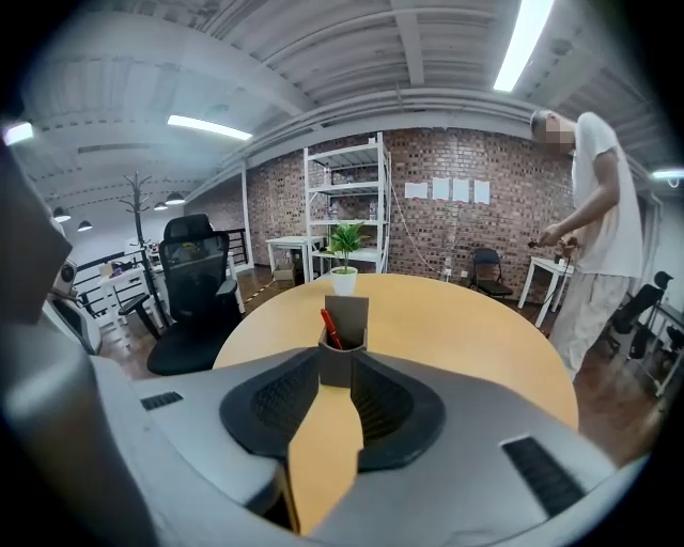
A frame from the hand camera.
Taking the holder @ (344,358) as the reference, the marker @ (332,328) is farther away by 0.04 m.
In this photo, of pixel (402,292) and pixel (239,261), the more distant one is pixel (239,261).
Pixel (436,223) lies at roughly 1.85 m from the camera.
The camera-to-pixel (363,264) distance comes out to 2.37 m.
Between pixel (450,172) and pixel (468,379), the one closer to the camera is pixel (468,379).
